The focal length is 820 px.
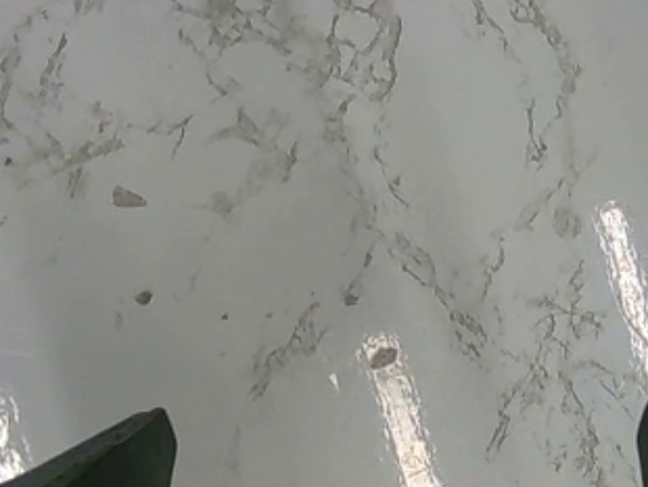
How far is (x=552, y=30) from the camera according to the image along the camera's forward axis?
33.2cm

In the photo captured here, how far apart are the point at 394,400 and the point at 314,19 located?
0.465 ft

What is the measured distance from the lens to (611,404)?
314 millimetres

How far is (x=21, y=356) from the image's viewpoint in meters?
0.270

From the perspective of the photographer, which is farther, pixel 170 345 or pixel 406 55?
pixel 406 55

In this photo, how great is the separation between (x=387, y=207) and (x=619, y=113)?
110 millimetres

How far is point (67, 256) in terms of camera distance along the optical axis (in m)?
0.278

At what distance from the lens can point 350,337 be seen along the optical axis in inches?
11.61

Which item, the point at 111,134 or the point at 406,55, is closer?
the point at 111,134

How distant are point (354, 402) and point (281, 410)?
0.027m

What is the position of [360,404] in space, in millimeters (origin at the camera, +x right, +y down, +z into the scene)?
(13, 58, 292)

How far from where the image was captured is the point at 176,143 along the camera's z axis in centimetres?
29.2

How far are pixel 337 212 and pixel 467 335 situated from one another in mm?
67

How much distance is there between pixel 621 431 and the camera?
1.030ft

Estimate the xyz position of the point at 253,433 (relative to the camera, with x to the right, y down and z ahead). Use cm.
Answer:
(-2.4, 6.6, 28.2)

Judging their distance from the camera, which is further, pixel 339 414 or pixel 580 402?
pixel 580 402

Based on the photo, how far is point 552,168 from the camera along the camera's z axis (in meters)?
0.323

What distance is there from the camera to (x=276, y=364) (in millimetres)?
288

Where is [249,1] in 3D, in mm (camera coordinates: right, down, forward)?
(-25, -86, 305)

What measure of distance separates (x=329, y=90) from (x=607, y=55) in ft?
0.396
